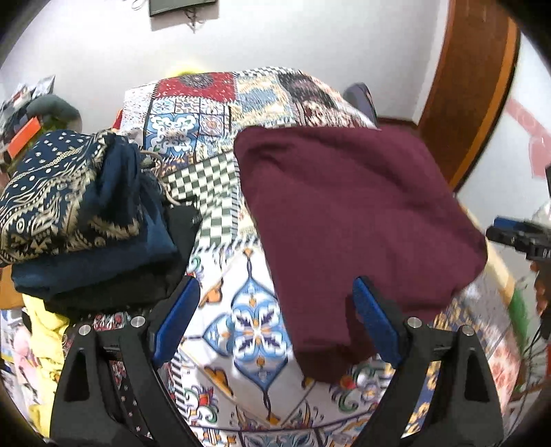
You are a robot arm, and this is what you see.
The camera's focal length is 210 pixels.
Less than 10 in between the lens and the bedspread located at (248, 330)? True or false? true
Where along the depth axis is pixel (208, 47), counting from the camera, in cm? 90.4 cm
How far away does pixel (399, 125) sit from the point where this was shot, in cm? 171.7 cm
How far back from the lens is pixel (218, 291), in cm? 20.4 cm
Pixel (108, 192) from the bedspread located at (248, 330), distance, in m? 0.173 m
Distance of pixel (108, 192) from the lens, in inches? 5.3 in
